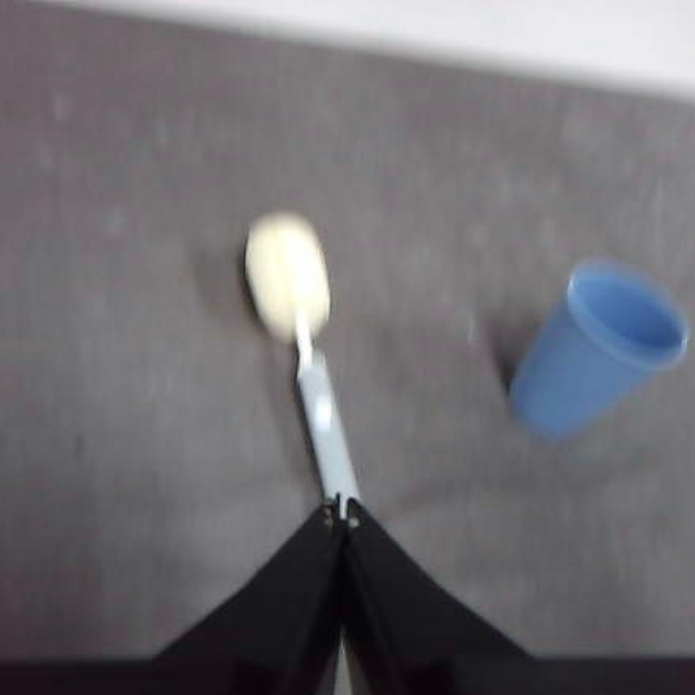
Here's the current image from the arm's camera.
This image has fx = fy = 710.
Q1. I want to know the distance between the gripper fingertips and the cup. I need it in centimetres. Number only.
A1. 35.1

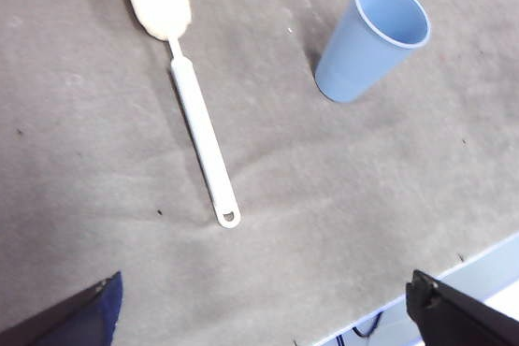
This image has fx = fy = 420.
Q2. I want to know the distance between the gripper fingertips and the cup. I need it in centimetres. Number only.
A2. 34.2

